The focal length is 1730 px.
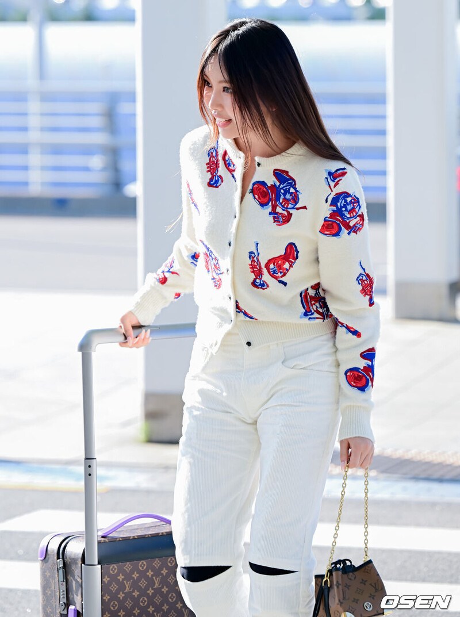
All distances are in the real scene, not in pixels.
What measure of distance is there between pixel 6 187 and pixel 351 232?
37.8 meters

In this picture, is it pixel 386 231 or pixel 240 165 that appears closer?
pixel 240 165

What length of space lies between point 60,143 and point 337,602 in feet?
119

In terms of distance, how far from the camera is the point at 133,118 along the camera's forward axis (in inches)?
1936

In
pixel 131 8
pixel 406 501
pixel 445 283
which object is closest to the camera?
pixel 406 501

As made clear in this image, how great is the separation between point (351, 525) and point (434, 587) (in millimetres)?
1359

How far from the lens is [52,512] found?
883 cm

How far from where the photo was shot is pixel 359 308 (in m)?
4.43

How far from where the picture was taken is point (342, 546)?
7.94 m

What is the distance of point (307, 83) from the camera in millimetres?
4401

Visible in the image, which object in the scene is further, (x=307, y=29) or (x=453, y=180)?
(x=307, y=29)

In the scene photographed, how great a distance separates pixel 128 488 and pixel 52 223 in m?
23.1

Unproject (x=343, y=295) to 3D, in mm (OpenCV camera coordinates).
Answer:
(290, -34, 4410)

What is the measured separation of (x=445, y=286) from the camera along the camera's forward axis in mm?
17080

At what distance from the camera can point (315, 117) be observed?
4.42m

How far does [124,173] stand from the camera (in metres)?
38.9

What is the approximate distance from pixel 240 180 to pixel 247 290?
290mm

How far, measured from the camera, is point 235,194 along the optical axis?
4.53 metres

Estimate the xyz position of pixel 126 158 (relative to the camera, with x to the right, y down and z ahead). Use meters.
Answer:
(-2.52, -3.63, 41.92)

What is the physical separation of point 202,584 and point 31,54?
4863 centimetres

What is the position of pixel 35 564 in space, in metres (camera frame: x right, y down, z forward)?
(-0.86, 1.13, 7.65)

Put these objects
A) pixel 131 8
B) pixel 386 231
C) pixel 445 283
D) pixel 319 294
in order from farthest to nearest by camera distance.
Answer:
1. pixel 131 8
2. pixel 386 231
3. pixel 445 283
4. pixel 319 294

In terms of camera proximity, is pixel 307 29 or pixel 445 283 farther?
pixel 307 29
